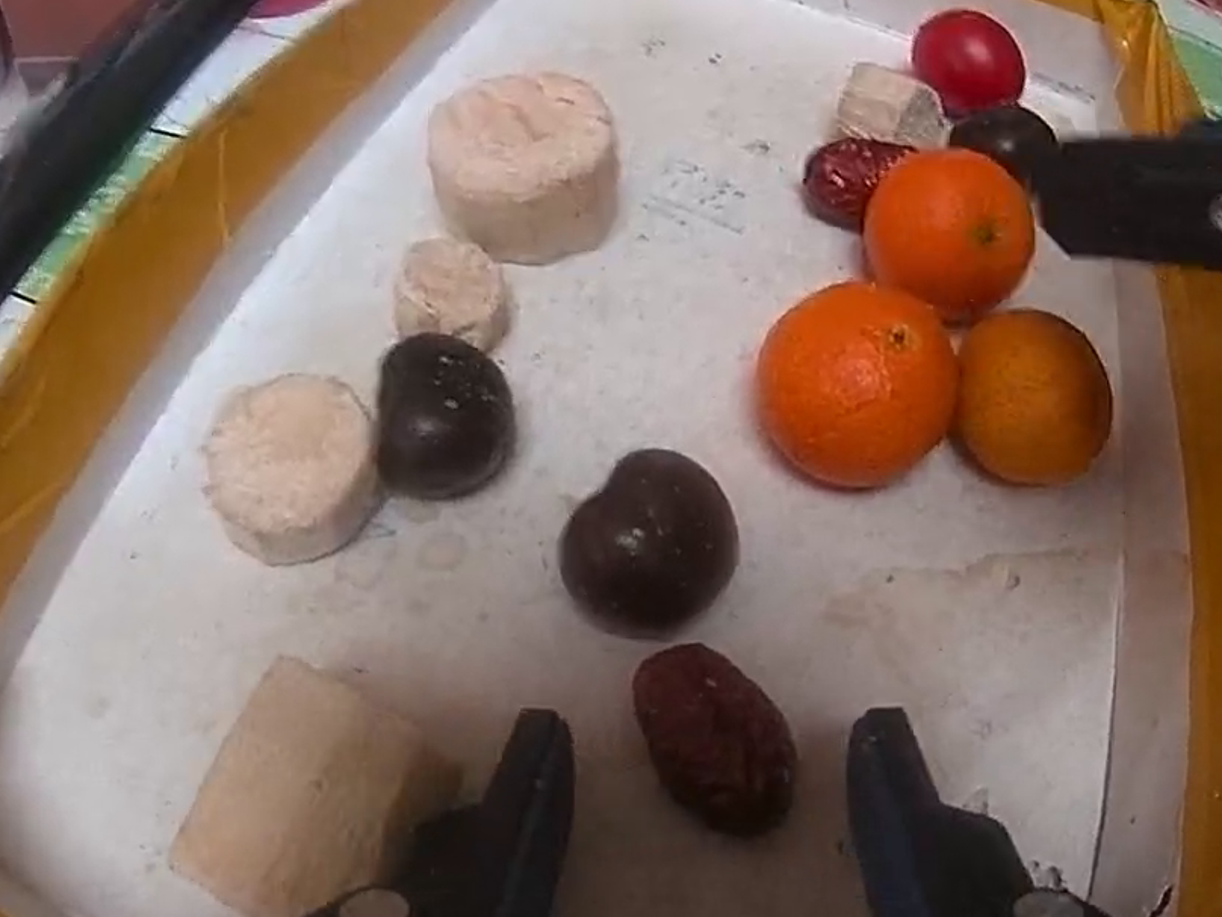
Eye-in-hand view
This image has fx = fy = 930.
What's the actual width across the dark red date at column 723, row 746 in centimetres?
My estimate is 1.9 centimetres.
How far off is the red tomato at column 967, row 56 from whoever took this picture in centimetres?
Close to 21.6 centimetres.
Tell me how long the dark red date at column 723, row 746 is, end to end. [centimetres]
I make the dark red date at column 723, row 746 about 2.9 centimetres.
